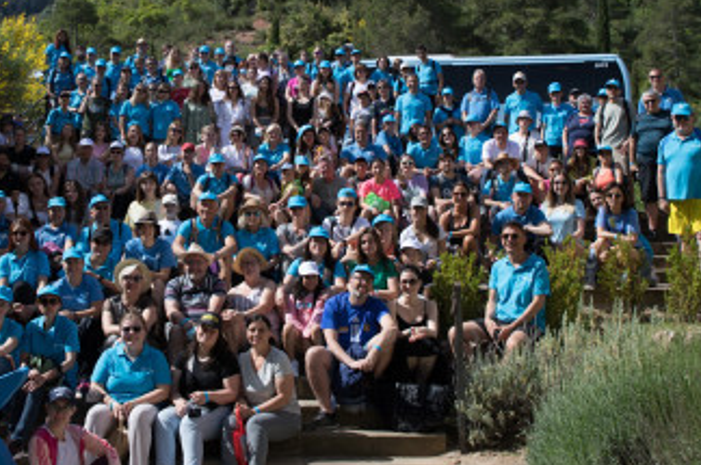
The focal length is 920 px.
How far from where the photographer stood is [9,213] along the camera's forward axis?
29.4 feet

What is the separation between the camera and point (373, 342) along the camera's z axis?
7065 millimetres

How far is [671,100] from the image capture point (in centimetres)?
1174

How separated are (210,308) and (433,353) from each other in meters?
1.81

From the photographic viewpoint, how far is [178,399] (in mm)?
6602

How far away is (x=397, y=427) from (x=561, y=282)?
1.99m

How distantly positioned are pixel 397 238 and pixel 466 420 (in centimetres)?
258

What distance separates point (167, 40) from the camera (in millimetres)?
42233

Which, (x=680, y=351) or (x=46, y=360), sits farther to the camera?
(x=46, y=360)

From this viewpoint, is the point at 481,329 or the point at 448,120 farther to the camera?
the point at 448,120

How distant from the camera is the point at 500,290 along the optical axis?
7.65m

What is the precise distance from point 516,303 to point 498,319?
195mm

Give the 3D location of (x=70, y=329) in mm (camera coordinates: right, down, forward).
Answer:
(-2162, 752, 7003)

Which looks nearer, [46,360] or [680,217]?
[46,360]

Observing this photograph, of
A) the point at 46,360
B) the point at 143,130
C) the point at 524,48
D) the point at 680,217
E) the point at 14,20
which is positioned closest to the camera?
the point at 46,360

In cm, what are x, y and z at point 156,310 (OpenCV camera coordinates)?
(-154, 62, 723)

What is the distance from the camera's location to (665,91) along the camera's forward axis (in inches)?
467

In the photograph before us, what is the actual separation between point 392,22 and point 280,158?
28.3 m

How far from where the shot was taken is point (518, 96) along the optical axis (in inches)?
477

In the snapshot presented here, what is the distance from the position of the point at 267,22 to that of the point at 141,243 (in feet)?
126

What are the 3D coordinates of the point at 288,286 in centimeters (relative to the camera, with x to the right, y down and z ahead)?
(-52, 45, 774)

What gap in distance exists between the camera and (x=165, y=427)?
633 centimetres

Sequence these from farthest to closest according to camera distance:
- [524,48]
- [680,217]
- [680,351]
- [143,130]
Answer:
[524,48], [143,130], [680,217], [680,351]
